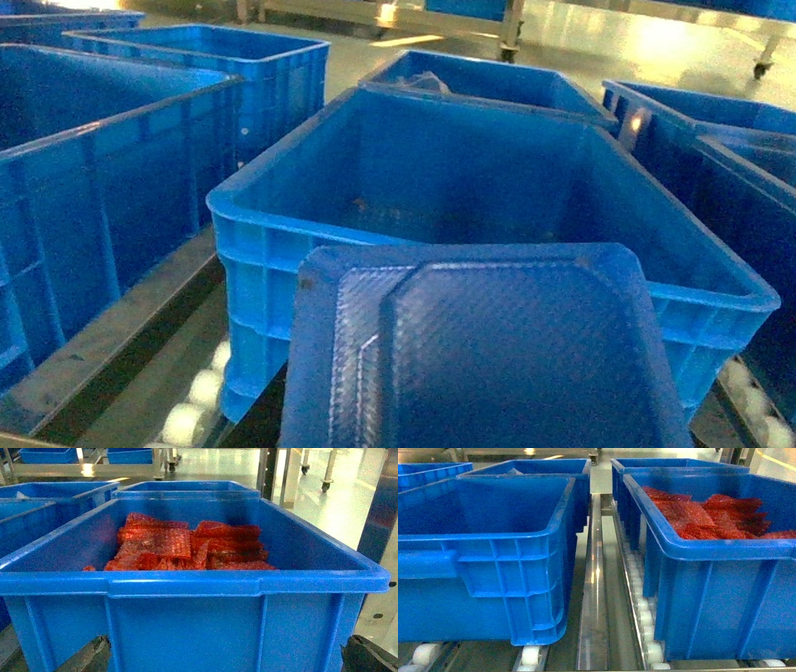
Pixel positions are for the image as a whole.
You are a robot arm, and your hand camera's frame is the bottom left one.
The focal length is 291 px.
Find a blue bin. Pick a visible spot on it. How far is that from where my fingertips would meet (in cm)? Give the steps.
Where the fingertips would meet: pixel (224, 643), depth ≈ 10.1 cm
Blue bin: pixel (179, 587), depth ≈ 22.8 cm
Ahead = object depth − fingertip depth = 22.8 − 10.1 = 12.7 cm
Right of the fingertips ≈ -2.3 cm
Down from the fingertips ≈ -1.6 cm
Total distance = √(ahead² + right² + down²) = √(12.7² + (-2.3)² + (-1.6)²) = 13.0 cm
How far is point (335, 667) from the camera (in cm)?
28.4
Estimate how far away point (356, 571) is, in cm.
25.0
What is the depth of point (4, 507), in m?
0.647
